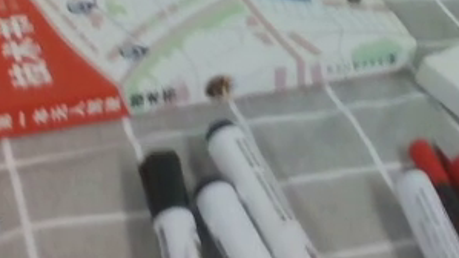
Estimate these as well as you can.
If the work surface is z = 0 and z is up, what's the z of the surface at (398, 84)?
Measured up from the work surface, the surface at (398, 84) is at 0.0 in.
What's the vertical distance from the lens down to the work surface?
The camera is 10.1 in above the work surface.
